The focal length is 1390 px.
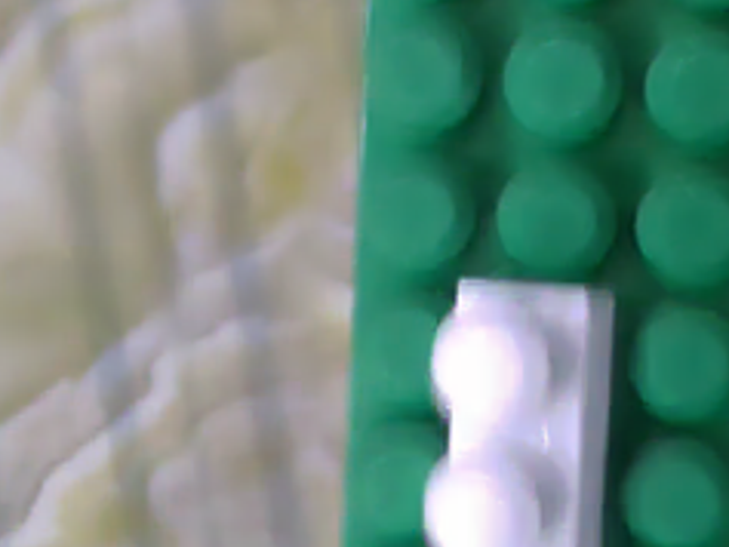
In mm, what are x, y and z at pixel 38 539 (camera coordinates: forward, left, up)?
(395, 89, -73)

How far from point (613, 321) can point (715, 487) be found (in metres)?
0.044

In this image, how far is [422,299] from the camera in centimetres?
31.6

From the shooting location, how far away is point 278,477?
38.7cm

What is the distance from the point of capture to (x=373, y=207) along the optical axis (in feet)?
1.035

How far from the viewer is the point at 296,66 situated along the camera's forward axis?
37.5cm

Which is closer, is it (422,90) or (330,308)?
(422,90)

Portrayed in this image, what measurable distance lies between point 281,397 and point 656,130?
13.4 cm

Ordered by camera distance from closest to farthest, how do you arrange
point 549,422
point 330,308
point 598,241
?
point 549,422 → point 598,241 → point 330,308

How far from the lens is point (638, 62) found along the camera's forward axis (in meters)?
0.309

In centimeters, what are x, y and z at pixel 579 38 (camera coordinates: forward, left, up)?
(30.3, -4.7, 5.2)

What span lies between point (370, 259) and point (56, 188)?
0.107 metres

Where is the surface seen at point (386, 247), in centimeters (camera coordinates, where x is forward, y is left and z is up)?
(31.5, -0.5, 0.6)

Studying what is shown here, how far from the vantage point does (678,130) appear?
304mm

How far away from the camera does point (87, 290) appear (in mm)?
387

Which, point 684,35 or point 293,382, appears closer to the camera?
point 684,35

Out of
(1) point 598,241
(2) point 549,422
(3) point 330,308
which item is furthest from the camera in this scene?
(3) point 330,308

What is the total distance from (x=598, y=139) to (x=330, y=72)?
91mm

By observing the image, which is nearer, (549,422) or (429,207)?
(549,422)

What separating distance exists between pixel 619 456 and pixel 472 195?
2.74 inches

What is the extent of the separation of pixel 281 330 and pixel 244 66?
2.84 inches

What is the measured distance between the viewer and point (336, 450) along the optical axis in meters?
0.385

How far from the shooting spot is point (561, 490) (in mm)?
283
